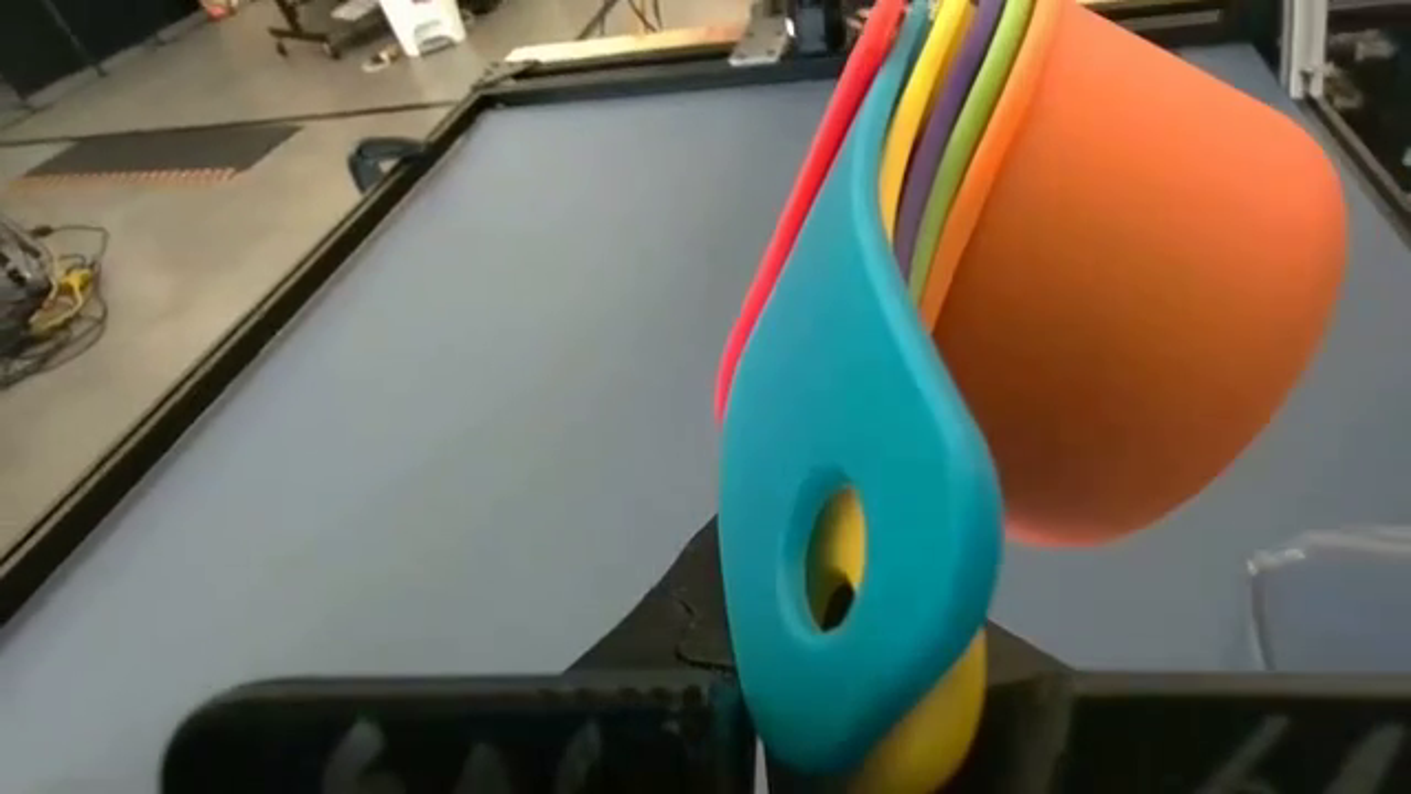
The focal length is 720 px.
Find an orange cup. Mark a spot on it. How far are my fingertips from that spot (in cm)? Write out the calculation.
Where the fingertips would meet: pixel (778, 528), depth ≈ 11.0 cm
Orange cup: pixel (1143, 285), depth ≈ 9.0 cm
Ahead = object depth - fingertip depth = 9.0 - 11.0 = -2.0 cm
Right of the fingertips ≈ 4.5 cm
Down from the fingertips ≈ -3.4 cm
Total distance = sqrt(ahead^2 + right^2 + down^2) = sqrt((-2.0)^2 + 4.5^2 + (-3.4)^2) = 6.0 cm
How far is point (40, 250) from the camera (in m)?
2.59
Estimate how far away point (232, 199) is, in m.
2.75
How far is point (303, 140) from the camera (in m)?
3.08
